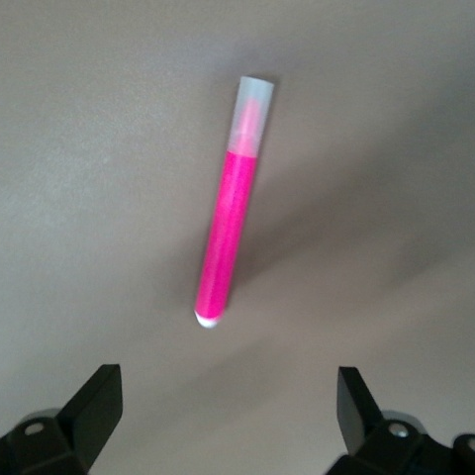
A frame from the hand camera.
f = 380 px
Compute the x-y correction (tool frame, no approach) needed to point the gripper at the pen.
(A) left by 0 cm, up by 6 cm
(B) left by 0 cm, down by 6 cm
A
